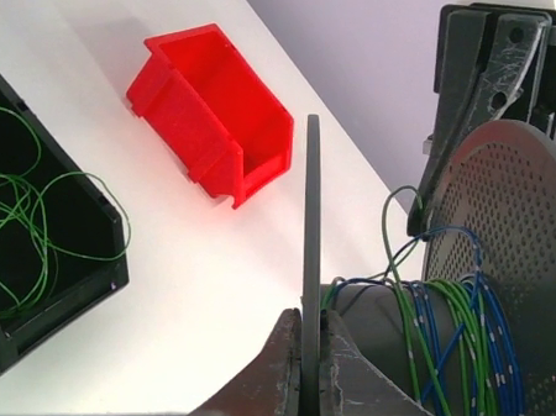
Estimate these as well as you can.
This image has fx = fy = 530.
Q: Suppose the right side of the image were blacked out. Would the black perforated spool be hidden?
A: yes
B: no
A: A
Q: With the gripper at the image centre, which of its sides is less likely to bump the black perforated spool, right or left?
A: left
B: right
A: A
